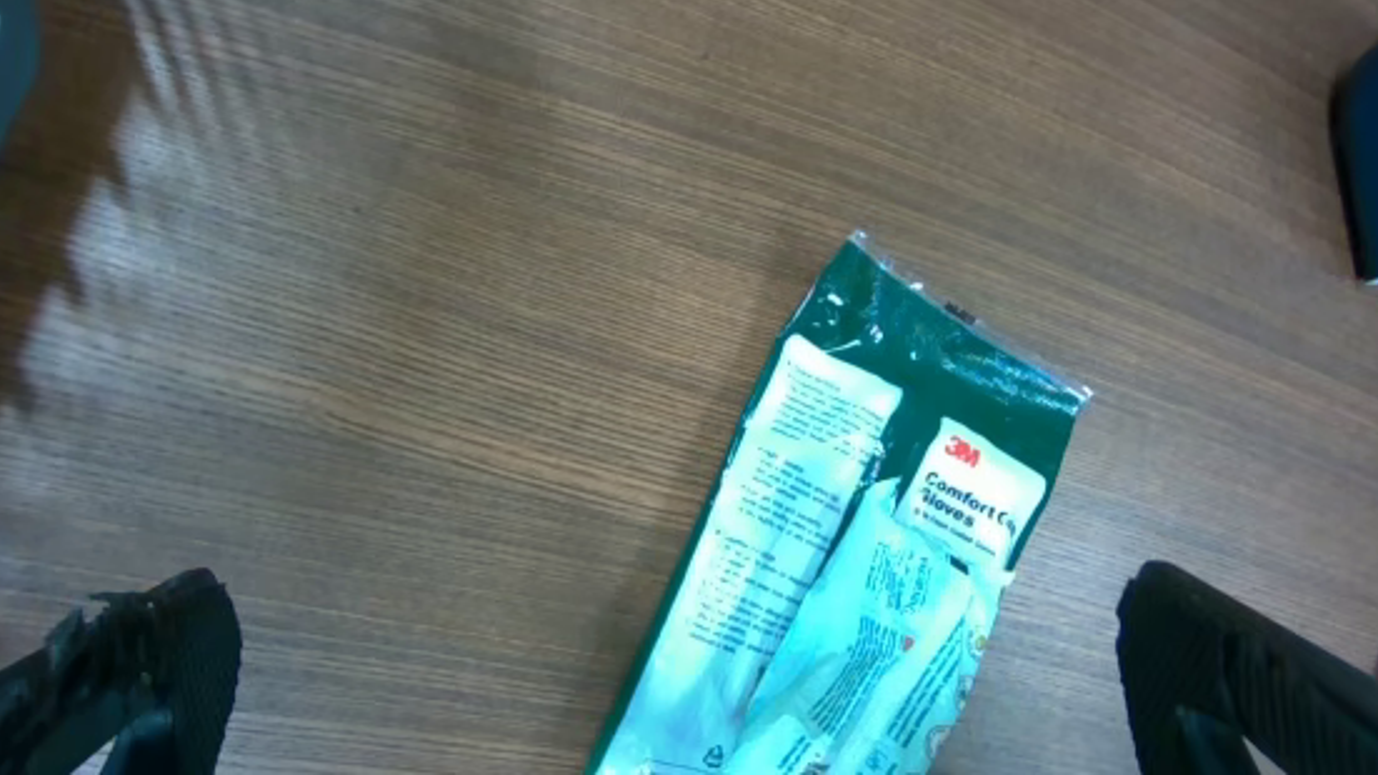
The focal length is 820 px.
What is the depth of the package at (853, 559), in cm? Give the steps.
True span ≈ 11.7 cm
Edge pixels: (710, 496), (991, 621)
Span in pixels = √((991 - 710)² + (621 - 496)²) = 308 px
Distance from the camera = focal length · true span / span in pixels = 820 · 11.7 / 308 = 31.1 cm
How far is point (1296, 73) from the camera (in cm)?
40.1
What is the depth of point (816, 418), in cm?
30.6
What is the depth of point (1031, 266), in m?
0.350
